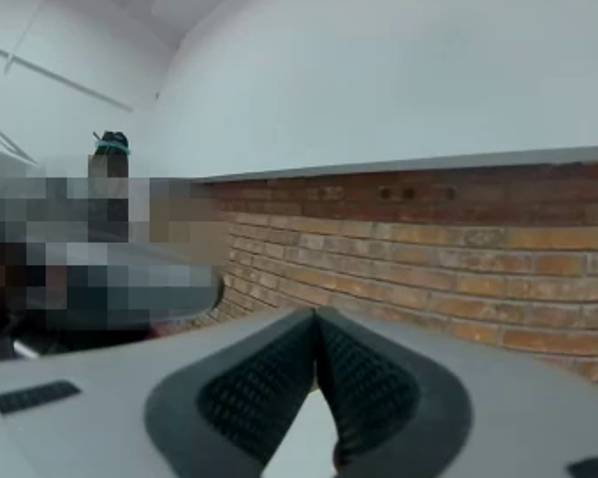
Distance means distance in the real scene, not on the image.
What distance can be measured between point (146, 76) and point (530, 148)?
3.19 m

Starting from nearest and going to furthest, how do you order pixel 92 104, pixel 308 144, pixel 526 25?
pixel 526 25 < pixel 308 144 < pixel 92 104

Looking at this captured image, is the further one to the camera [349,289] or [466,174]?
[349,289]

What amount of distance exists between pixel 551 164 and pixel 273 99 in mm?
979

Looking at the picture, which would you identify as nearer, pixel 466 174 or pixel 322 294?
pixel 466 174

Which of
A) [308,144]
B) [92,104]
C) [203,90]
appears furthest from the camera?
[92,104]

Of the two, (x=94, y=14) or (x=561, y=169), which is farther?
(x=94, y=14)

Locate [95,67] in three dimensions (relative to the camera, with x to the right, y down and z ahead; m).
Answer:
(-2.004, -1.515, 1.869)

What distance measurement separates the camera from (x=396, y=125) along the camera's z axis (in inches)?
24.16

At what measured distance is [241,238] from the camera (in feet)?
4.00

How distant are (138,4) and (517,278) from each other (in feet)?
11.70

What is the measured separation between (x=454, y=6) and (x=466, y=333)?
0.90 m

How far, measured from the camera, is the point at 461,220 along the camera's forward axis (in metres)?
0.62

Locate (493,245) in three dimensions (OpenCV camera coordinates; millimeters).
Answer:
(466, 34, 561)

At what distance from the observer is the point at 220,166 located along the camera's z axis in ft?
3.87

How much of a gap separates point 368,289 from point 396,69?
0.65 meters

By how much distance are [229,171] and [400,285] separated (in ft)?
2.69

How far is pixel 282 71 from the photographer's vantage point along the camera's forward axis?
0.98 meters

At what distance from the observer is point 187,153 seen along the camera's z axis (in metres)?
1.48

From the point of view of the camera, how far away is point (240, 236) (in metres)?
1.23

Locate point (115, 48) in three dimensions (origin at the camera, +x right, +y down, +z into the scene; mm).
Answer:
(-1914, -1795, 1944)

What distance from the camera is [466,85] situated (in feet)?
1.61

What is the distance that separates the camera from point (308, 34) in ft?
2.96
